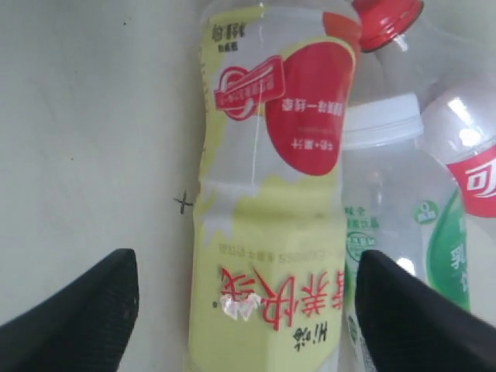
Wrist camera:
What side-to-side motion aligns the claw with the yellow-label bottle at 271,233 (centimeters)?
0.6 to the right
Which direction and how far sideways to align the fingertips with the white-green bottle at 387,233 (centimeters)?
5.4 to the right
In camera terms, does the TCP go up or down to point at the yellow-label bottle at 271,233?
up
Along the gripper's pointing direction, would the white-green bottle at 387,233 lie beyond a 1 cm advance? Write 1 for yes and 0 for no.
1
